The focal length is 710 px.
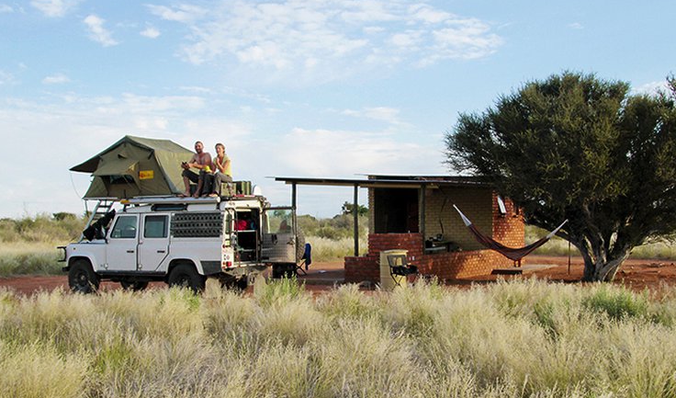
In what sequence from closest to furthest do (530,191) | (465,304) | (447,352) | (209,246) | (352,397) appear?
(352,397) < (447,352) < (465,304) < (209,246) < (530,191)

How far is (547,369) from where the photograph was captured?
561 centimetres

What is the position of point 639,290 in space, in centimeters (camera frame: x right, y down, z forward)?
(619, 188, 1447)

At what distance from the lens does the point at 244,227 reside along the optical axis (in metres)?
13.8

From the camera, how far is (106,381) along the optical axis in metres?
5.68

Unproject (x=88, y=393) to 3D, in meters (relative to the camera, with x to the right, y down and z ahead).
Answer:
(-1.93, 1.51, 5.54)

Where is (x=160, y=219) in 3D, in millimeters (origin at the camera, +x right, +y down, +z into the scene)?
(-3374, 384, 13528)

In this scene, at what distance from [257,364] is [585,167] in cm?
1040

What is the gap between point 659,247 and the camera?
28.0m

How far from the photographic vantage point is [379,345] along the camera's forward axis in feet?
20.8

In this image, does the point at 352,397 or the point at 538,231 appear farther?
the point at 538,231

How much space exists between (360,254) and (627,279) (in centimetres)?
1023

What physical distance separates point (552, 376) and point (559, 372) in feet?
0.25

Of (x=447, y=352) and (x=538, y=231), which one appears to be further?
(x=538, y=231)

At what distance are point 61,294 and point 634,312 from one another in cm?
898

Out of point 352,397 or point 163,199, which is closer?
point 352,397

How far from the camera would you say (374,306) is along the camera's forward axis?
9664 mm

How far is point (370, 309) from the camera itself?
9360 mm

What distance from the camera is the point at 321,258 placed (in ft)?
85.2

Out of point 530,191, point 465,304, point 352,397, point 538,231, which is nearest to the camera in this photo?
point 352,397

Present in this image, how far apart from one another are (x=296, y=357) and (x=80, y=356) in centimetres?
196

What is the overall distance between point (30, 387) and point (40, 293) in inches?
215

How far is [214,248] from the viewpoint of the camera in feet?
42.3
